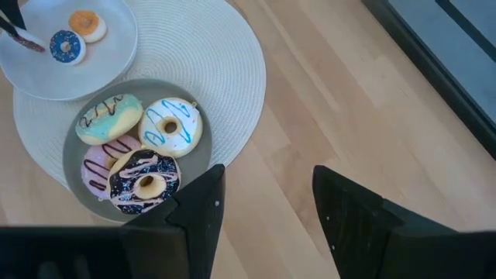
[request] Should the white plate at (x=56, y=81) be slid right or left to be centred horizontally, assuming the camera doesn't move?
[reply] right
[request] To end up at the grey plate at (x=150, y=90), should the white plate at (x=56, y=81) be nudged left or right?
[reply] right
